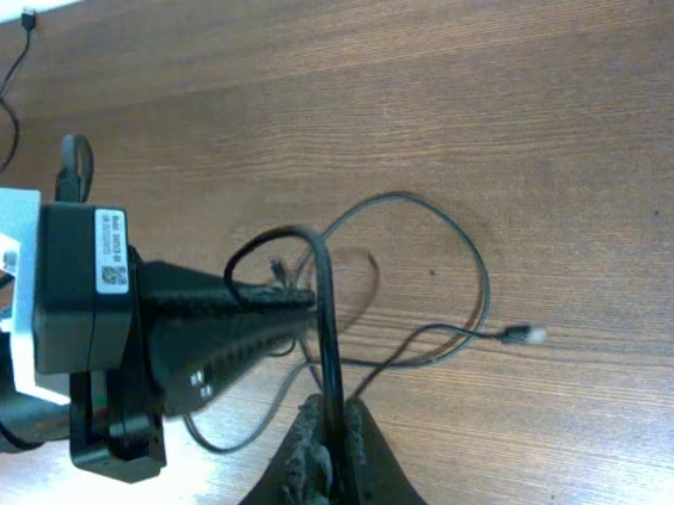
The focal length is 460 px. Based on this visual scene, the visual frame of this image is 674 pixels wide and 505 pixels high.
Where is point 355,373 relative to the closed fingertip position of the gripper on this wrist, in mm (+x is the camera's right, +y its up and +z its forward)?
(18, -80, 336)

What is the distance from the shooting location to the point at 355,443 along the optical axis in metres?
0.071

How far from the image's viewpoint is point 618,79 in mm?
362

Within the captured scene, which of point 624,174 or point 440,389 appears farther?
point 440,389

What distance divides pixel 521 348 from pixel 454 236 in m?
0.110

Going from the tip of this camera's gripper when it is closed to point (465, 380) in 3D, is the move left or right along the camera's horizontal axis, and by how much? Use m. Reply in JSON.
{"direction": "right", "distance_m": 0.111}

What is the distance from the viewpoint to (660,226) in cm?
34.7

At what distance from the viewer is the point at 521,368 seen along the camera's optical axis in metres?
0.378

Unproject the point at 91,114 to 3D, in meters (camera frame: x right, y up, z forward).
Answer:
(-0.309, 0.175, 0.574)

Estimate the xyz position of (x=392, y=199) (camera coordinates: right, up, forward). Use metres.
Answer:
(0.052, 0.049, 0.425)

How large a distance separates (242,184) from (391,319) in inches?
8.35

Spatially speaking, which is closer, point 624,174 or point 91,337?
point 91,337

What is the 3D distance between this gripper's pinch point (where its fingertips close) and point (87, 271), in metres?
0.086

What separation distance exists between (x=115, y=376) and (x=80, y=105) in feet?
1.750

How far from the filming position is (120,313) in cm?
13.0

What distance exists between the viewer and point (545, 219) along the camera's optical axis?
0.377 m

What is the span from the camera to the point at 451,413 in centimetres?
39.7

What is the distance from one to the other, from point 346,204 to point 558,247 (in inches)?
7.54

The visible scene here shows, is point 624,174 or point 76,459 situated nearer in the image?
point 76,459

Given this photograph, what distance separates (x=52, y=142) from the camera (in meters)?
0.597

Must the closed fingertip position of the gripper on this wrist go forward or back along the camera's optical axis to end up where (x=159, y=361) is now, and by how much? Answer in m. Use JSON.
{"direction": "forward", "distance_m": 0.081}

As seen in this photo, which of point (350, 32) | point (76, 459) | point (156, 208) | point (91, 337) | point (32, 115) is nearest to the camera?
point (91, 337)

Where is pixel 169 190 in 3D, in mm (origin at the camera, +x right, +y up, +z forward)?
(-192, 71, 522)

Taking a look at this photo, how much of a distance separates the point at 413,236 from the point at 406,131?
99 mm

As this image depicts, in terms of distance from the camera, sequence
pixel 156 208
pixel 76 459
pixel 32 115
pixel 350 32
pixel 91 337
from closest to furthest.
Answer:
pixel 91 337
pixel 76 459
pixel 350 32
pixel 156 208
pixel 32 115

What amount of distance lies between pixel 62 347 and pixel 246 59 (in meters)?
0.431

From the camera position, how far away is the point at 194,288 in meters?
0.196
